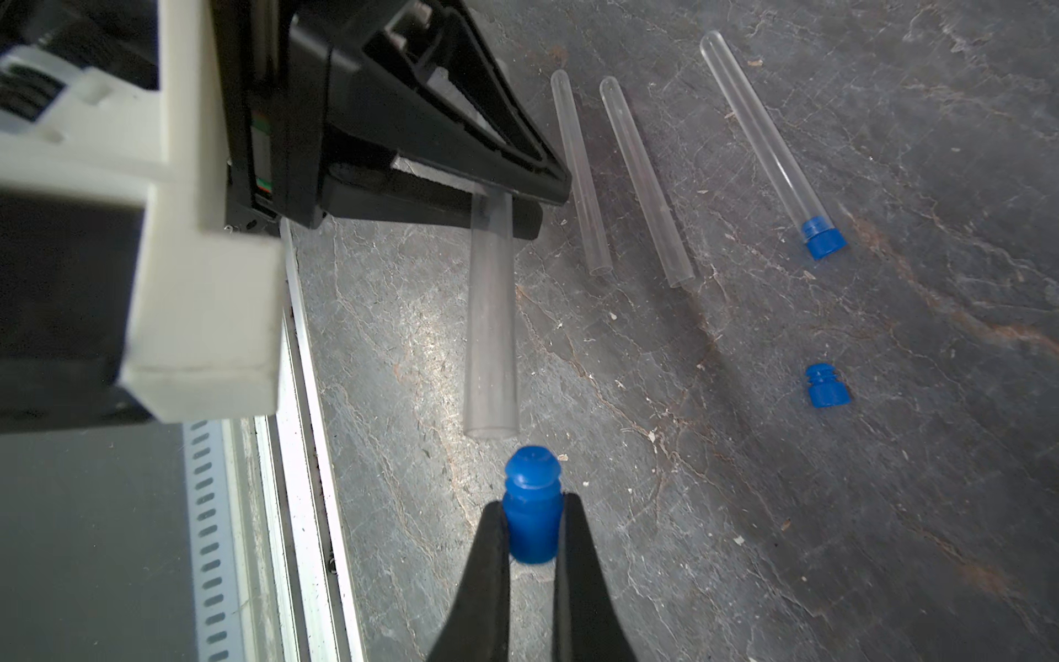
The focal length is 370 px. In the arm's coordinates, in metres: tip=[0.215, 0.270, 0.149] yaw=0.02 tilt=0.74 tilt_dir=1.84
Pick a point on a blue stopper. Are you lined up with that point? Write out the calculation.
Blue stopper: at (535, 488)
Where the gripper would land if lowered straight down: (523, 532)
Gap right in the picture ~ 0.005 m
Gap up in the picture ~ 0.012 m
Picture right, in the arm's axes = (cos(yaw), sin(yaw)) = (cos(0.02), sin(0.02)) = (1.000, 0.020)
Picture up, in the arm's axes = (-sin(yaw), cos(yaw)) = (-0.020, 1.000)
Move = gap right * picture right + gap up * picture up = 0.005 * (1.000, 0.020) + 0.012 * (-0.020, 1.000) = (0.005, 0.012) m
Goal = tip + move = (0.215, 0.270) + (0.005, 0.012) = (0.220, 0.282) m
Distance to move = sqrt(0.005**2 + 0.012**2) = 0.013 m
Lined up (within 0.02 m)? 0.013 < 0.02, so yes
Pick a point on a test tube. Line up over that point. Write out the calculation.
Test tube: at (825, 240)
Where the gripper would land if lowered straight down: (523, 532)
Gap right in the picture ~ 0.145 m
Gap up in the picture ~ 0.119 m
Picture right, in the arm's axes = (cos(yaw), sin(yaw)) = (cos(0.02), sin(0.02)) = (1.000, 0.020)
Picture up, in the arm's axes = (-sin(yaw), cos(yaw)) = (-0.020, 1.000)
Move = gap right * picture right + gap up * picture up = 0.145 * (1.000, 0.020) + 0.119 * (-0.020, 1.000) = (0.143, 0.122) m
Goal = tip + move = (0.215, 0.270) + (0.143, 0.122) = (0.358, 0.392) m
Distance to move = sqrt(0.143**2 + 0.122**2) = 0.188 m
Lined up before moving (within 0.02 m)? 0.188 >= 0.02, so no
